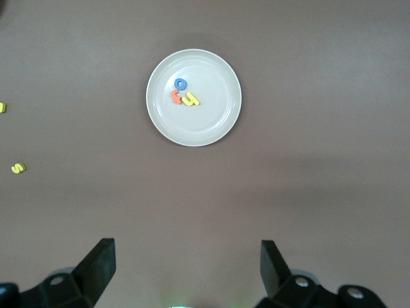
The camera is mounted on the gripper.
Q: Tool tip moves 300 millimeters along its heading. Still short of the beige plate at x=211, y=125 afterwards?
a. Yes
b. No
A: a.
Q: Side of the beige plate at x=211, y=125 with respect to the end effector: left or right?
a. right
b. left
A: a.
